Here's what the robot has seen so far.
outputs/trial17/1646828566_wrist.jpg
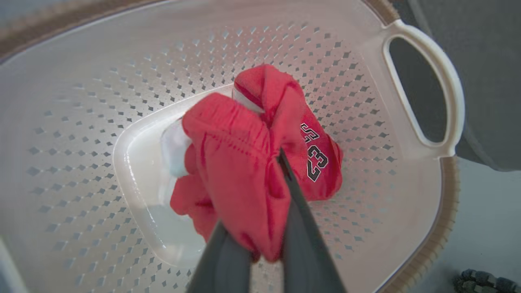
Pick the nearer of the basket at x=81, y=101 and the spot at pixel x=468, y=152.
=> the basket at x=81, y=101
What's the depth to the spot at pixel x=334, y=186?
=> 9.3 in
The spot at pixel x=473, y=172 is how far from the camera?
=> 15.0 in
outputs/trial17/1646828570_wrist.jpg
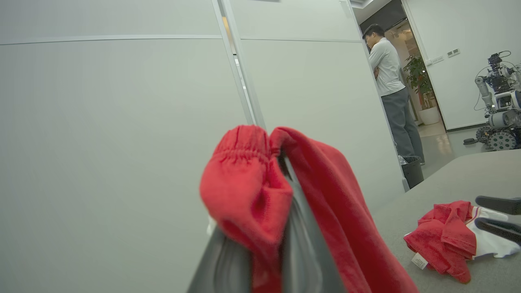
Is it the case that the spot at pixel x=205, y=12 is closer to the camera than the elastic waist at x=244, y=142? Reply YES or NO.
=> NO
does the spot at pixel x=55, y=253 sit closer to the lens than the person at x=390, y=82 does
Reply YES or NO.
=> YES
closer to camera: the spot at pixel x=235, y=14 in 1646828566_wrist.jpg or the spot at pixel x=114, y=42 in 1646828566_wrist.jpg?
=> the spot at pixel x=114, y=42 in 1646828566_wrist.jpg
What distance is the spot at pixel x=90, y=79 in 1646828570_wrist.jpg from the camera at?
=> 24.5 in
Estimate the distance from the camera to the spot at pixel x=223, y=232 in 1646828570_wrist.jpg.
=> 2.5 in
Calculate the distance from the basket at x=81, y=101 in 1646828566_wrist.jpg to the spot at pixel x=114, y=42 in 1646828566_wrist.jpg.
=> 2.0 in
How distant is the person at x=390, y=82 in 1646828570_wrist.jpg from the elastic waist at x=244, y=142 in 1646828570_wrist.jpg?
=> 97.7 in
